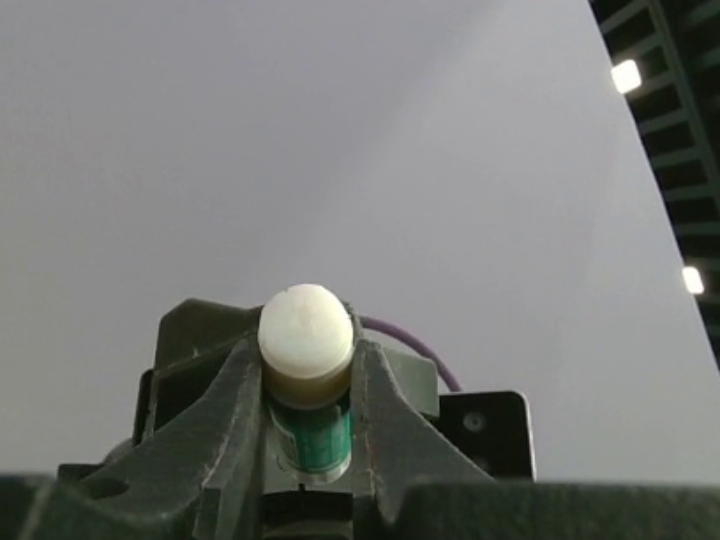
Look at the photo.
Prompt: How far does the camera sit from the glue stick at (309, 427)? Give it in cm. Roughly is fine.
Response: 14 centimetres

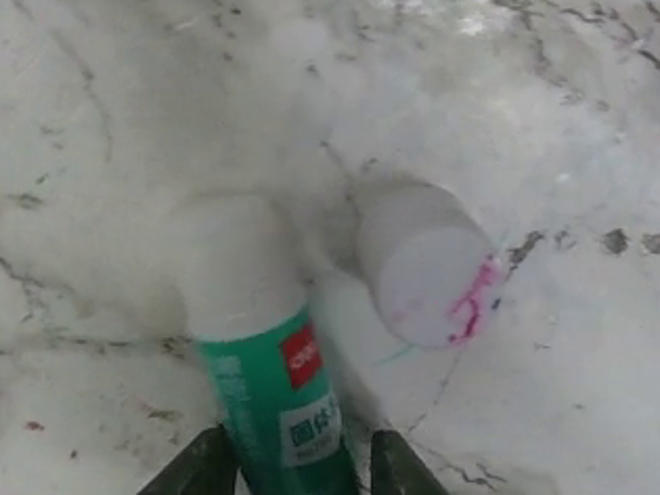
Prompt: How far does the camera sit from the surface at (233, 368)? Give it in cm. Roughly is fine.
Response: 12 centimetres

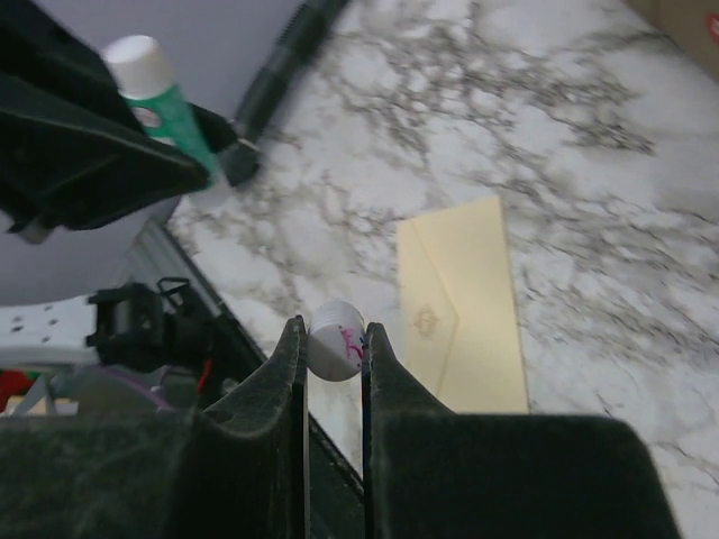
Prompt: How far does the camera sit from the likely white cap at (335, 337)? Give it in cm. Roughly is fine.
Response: 13 centimetres

